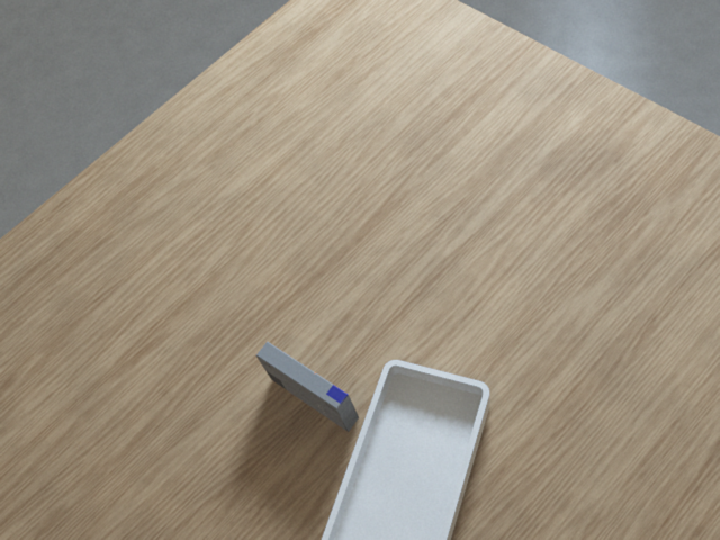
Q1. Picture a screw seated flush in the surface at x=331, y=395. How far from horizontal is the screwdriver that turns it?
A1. 89°

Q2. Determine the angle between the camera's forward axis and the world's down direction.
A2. 32°

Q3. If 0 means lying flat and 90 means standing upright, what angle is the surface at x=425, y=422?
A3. 0°

